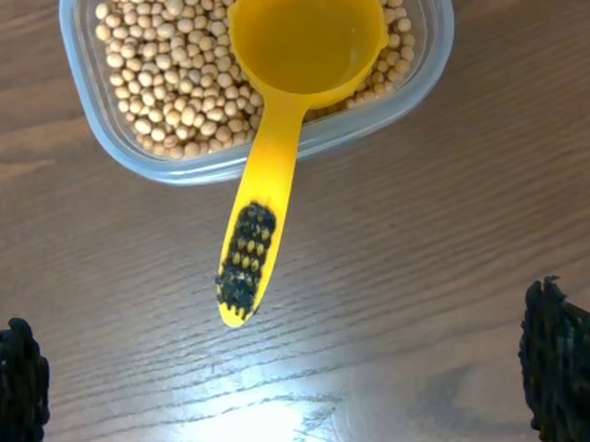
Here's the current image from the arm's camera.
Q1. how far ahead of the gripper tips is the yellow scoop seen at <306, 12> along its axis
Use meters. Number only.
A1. 0.156

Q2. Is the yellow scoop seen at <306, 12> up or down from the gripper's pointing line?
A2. up

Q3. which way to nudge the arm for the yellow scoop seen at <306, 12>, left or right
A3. right

